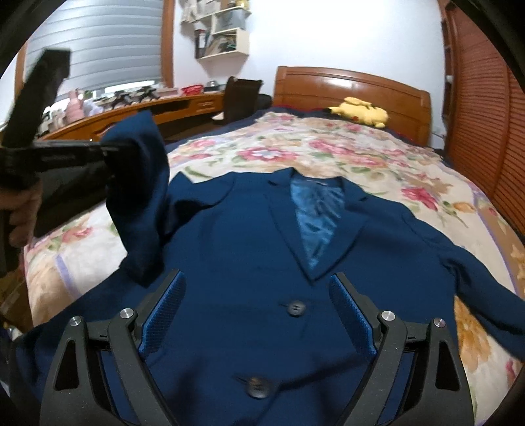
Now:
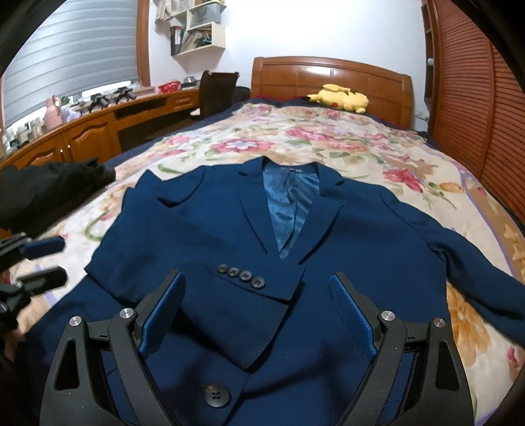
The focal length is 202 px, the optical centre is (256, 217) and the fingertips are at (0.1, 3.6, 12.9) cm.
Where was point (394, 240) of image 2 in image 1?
[411, 255]
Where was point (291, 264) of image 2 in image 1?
[320, 271]
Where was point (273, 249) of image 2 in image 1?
[303, 256]
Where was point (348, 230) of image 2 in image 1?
[371, 243]
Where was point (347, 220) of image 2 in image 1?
[370, 234]
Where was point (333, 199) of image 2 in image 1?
[357, 213]
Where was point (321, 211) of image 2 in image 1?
[347, 224]
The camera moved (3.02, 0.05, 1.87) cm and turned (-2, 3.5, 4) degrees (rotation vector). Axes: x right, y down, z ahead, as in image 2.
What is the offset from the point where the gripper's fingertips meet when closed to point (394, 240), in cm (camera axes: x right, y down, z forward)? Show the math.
Same point in image 1: (411, 255)
Lens distortion: too large to triangulate
Estimated depth ≈ 23.2 cm
Right of the camera ≈ 19.2 cm
Down from the camera ≈ 3.2 cm
From the fingertips = (right, down, depth) − fingertips = (19.2, 3.2, 23.2) − (0.1, 3.6, 12.9) = (19.1, -0.4, 10.3) cm
Between the fingers? no
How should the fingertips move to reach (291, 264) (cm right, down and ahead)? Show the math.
Same point in image 1: (320, 271)
Lens distortion: too large to triangulate
Estimated depth ≈ 20.3 cm
Right of the camera ≈ 3.6 cm
Down from the camera ≈ 4.9 cm
From the fingertips = (right, down, depth) − fingertips = (3.6, 4.9, 20.3) − (0.1, 3.6, 12.9) = (3.5, 1.3, 7.4) cm
Between the fingers? no
